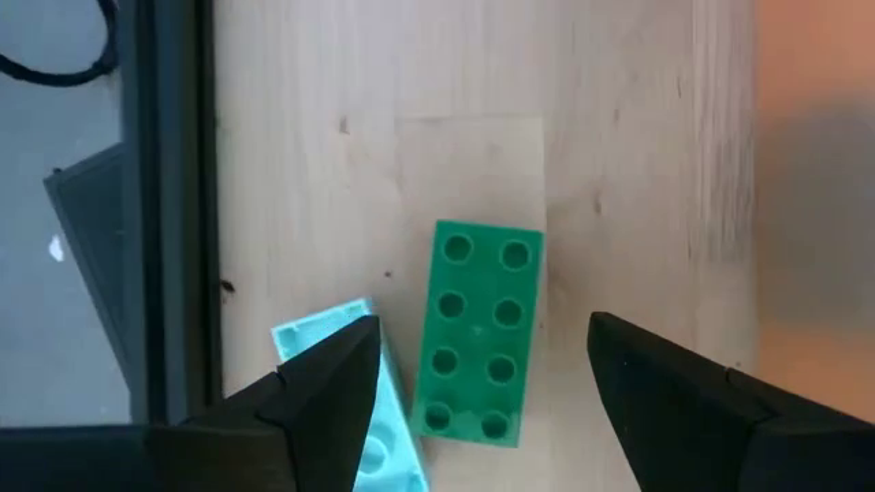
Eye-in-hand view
[request] longest dimension the green brick at (477, 332)
[reply] 59 mm
[request] Would the green brick at (477, 332) make it through a 50 mm-wide passage? Return a boolean.
[reply] true
[request] What's the range from the camera to the turquoise brick at (390, 435)?
[reply] 135 mm
[request] How far away does the green brick at (477, 332) sit from the point where this was shot?
[reply] 120 mm
